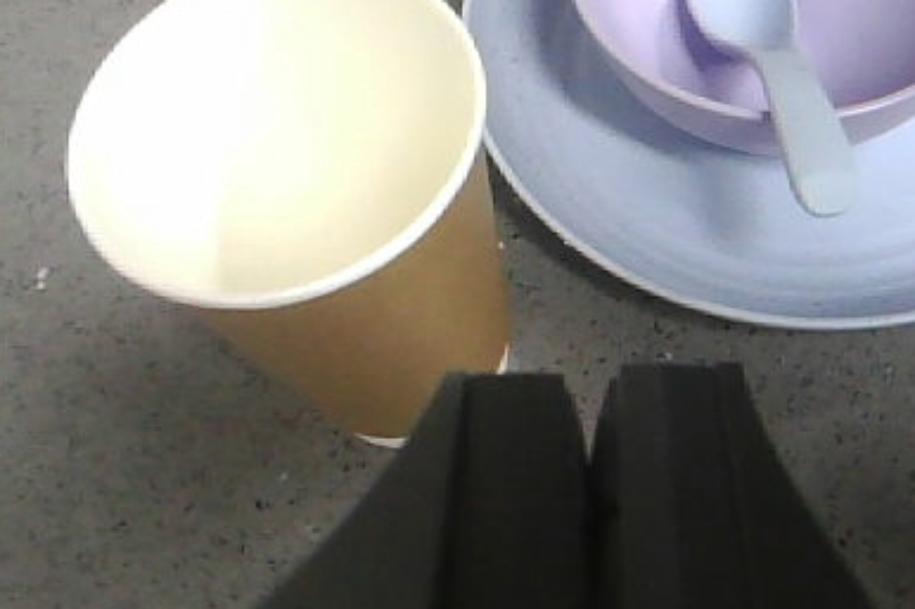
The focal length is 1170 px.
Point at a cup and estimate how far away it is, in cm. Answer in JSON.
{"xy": [276, 162], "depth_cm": 30.2}
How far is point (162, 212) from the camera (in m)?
0.272
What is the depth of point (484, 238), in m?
0.263
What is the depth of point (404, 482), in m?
0.092
